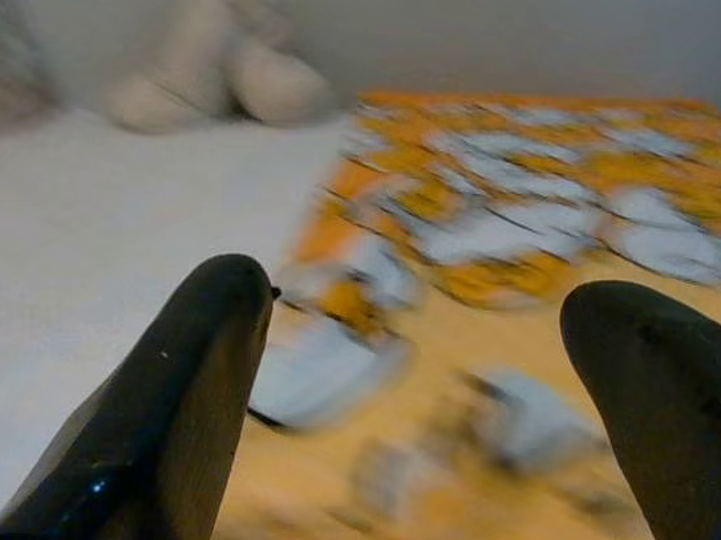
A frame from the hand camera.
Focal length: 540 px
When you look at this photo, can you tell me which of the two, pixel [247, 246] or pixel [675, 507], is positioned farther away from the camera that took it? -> My answer is pixel [247, 246].
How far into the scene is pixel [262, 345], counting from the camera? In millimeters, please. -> Looks like 106 millimeters.
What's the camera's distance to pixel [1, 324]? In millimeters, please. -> It's roughly 470 millimeters from the lens.
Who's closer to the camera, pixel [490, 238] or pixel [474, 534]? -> Closer: pixel [474, 534]
